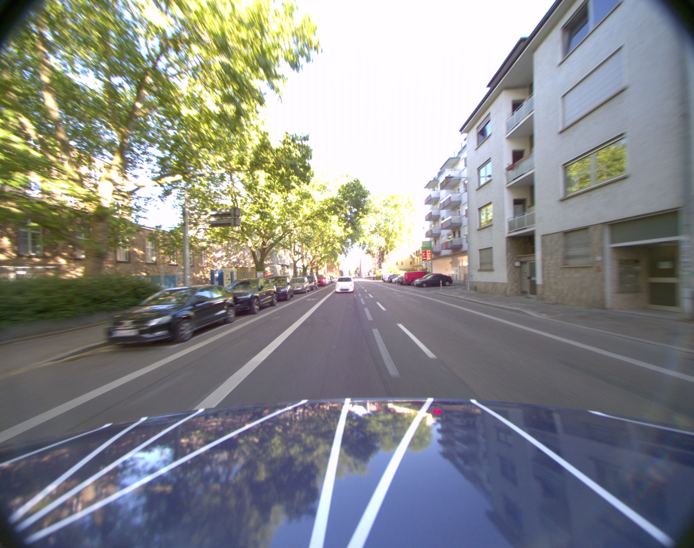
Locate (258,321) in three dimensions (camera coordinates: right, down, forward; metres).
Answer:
(-3.53, 1.76, 9.58)

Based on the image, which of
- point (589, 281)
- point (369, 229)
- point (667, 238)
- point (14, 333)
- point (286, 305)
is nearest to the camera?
point (14, 333)

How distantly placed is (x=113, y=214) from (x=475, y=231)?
19.6 m

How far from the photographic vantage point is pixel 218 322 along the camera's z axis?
7928 millimetres

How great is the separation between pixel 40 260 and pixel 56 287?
709 inches

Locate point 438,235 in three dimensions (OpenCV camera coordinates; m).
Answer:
(14.27, -6.56, 38.42)

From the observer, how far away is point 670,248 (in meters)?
7.38

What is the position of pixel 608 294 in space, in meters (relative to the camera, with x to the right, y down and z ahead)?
(9.23, 0.63, 8.64)

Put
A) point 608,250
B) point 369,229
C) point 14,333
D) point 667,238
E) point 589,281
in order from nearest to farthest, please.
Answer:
point 14,333
point 667,238
point 608,250
point 589,281
point 369,229

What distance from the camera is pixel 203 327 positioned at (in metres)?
7.12

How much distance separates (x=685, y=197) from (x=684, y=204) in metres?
0.21

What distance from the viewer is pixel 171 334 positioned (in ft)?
19.0

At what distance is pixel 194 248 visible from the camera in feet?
88.0

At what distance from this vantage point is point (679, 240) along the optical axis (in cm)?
680

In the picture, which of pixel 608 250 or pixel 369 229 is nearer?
pixel 608 250

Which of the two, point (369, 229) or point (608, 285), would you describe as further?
point (369, 229)

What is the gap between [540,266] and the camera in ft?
37.9

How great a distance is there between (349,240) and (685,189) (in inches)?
1523

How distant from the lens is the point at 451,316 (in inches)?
384

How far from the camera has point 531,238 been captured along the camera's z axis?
13.7 metres

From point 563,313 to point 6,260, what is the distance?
32902 millimetres

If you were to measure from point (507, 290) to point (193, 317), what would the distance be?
15359 mm
